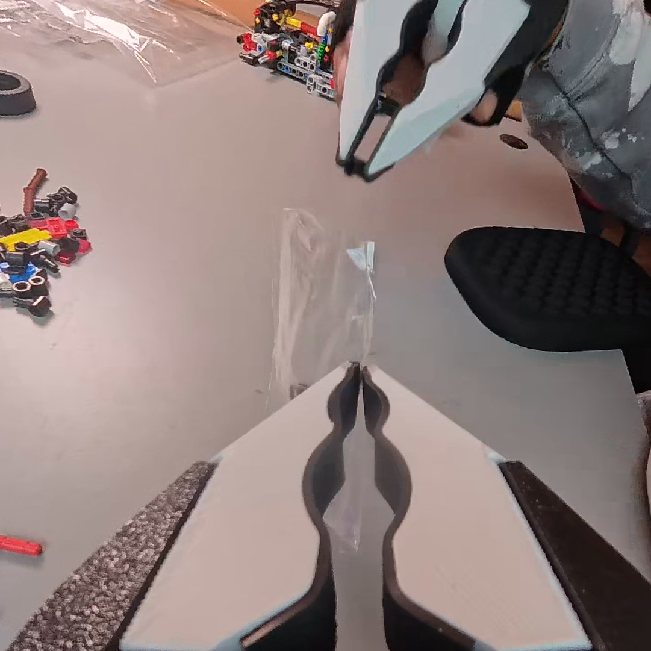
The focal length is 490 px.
1. Is the point at (608, 117) nearer the camera than the point at (329, 203), or is it the reverse?
(A) the point at (329, 203)
(B) the point at (608, 117)
(B)
2. Between the grey table seen at (167, 193) and the point at (101, 104), which is at greater depth?
(A) the point at (101, 104)
(B) the grey table seen at (167, 193)
(A)
3. What is the range offset of the point at (607, 13) behind the point at (6, 400)?
(A) 51 millimeters
(B) 88 millimeters
(B)
4. Give the depth of the black chair seat seen at (556, 286) relative to the camera.
(A) 89 millimeters
(B) 221 millimeters
(C) 347 millimeters
(D) 140 millimeters
(C)
5. The part-built model seen at (292, 42) — depth?
(A) 323 millimeters
(B) 593 millimeters
(B)
6. Give me the depth of the point at (303, 19).
(A) 344 millimeters
(B) 642 millimeters
(B)
7. distance from camera to the point at (339, 603)?
(A) 323 millimeters
(B) 175 millimeters
(B)
